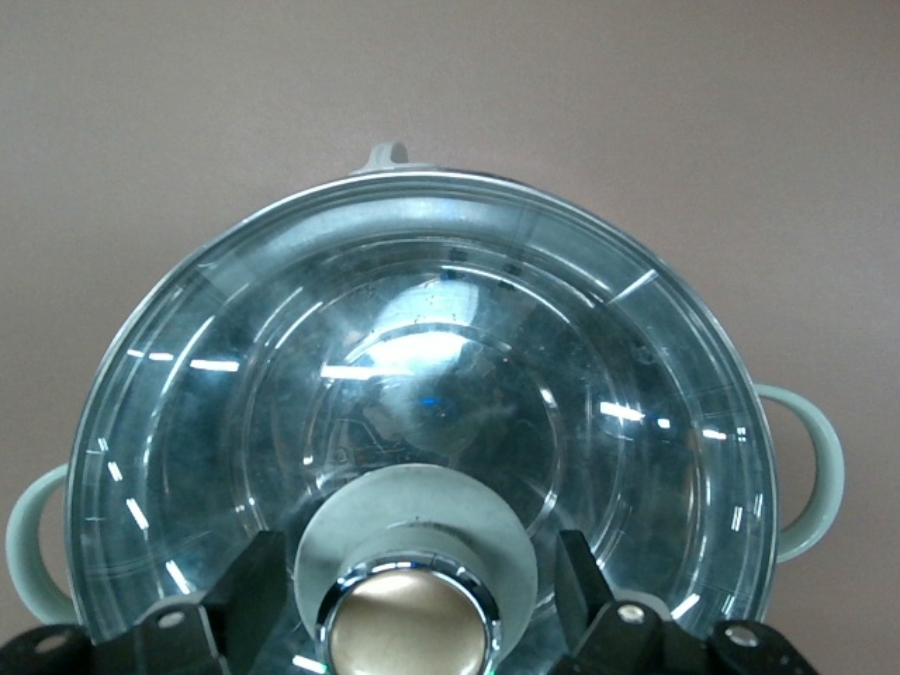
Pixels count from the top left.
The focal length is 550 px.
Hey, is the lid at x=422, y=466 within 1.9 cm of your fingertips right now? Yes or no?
No.
